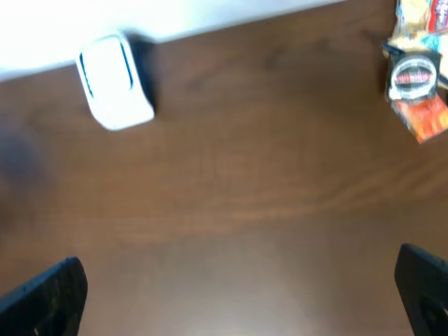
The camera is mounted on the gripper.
Must the jaws be moved left so they line up with the orange packet at pixel 427,117? Write 1 for yes and 0 for no.
Answer:
0
How far does the hand have to reach forward to get level with the orange packet at pixel 427,117 (cm)? A rough figure will do. Just the number.
Answer:
35
